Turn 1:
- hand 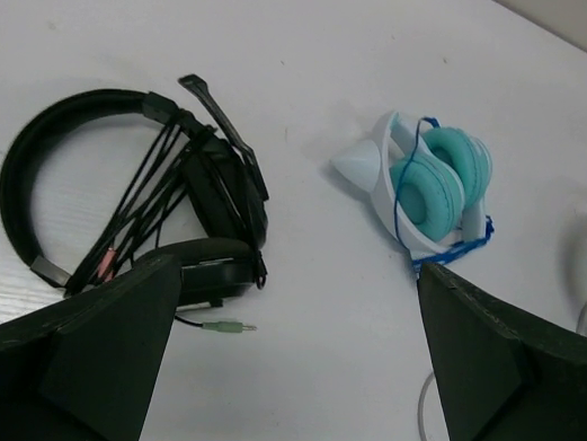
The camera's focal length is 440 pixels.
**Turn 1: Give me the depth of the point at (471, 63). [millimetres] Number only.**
575

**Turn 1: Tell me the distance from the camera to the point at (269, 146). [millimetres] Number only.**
422

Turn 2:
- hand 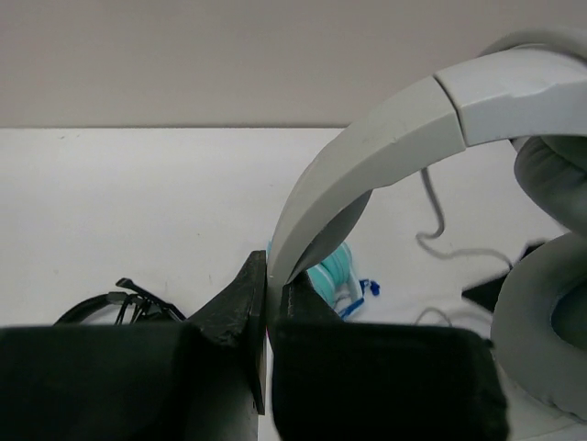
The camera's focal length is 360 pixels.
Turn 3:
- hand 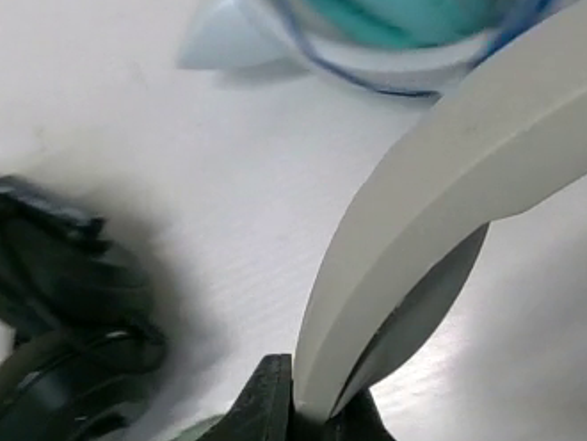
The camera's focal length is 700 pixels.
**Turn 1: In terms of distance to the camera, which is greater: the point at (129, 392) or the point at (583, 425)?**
point at (129, 392)

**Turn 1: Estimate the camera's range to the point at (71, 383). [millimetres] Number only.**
89

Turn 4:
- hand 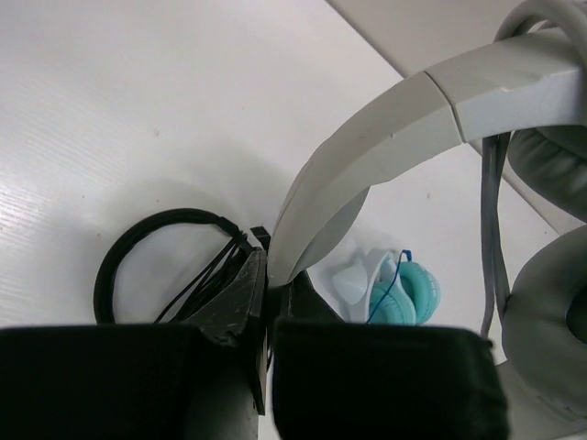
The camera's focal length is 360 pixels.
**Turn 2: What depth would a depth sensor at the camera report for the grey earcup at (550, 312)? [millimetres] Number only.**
161

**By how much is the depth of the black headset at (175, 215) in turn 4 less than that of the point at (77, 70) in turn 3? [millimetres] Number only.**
61

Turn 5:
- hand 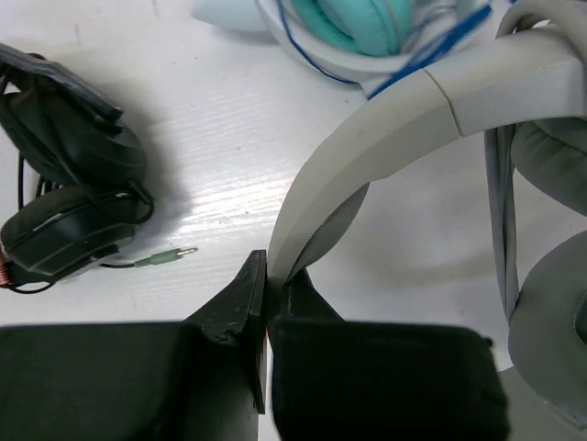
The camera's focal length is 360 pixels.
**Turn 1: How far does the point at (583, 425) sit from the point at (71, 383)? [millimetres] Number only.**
89

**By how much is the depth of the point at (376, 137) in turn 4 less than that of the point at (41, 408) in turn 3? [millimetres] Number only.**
197

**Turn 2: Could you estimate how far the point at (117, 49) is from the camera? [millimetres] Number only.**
538

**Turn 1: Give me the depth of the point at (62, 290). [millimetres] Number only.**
322

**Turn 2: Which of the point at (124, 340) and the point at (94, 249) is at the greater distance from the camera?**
point at (94, 249)

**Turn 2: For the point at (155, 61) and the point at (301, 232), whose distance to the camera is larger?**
point at (155, 61)

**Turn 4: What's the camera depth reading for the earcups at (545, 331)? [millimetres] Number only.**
157

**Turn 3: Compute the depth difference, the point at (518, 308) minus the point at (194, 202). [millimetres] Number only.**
-61

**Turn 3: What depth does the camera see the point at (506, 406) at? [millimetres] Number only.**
290

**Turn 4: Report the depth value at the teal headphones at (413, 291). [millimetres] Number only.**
484

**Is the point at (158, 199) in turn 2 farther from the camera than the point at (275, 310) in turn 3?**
Yes.

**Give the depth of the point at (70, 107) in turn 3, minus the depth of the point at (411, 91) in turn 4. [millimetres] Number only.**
306

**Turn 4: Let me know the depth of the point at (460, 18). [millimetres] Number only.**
441

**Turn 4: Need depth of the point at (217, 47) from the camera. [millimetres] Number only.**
398

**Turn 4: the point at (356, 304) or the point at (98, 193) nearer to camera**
point at (98, 193)

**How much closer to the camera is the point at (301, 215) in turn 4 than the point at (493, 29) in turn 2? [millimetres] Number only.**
523

